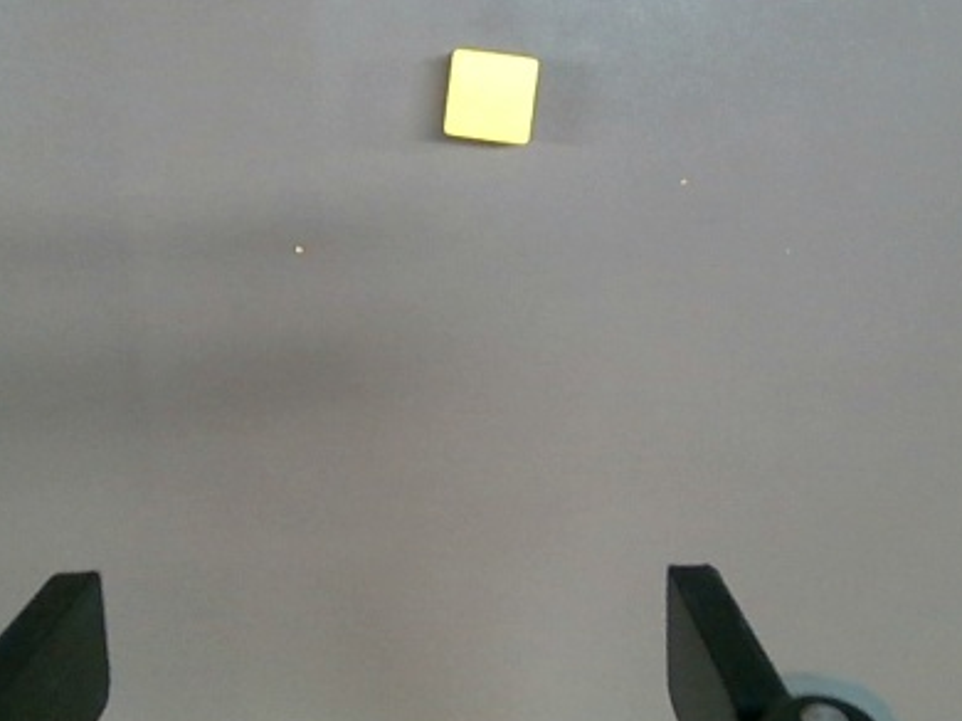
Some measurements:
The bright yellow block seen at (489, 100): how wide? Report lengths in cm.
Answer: 5 cm.
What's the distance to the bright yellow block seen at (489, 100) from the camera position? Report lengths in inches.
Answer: 22 in.
